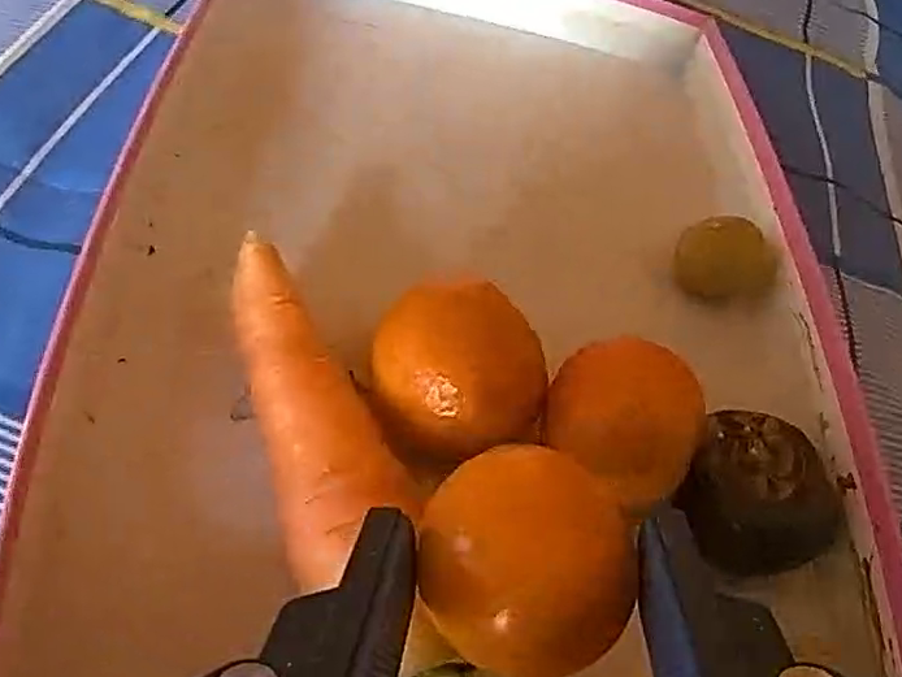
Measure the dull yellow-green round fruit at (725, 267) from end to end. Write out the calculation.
True size ≈ 2.5 cm
Edge pixels: (725, 216), (725, 300)
Size in pixels = 300 - 216 = 84 px
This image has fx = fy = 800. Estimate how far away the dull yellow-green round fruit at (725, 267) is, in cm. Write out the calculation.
Depth = focal length × true size / size in pixels = 800 × 2.5 / 84 = 23.8 cm
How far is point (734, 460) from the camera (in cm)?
18.0
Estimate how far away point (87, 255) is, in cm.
15.0
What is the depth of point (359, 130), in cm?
24.1
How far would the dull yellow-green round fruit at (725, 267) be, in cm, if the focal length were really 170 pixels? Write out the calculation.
Depth = focal length × true size / size in pixels = 170 × 2.5 / 84 = 5.1 cm
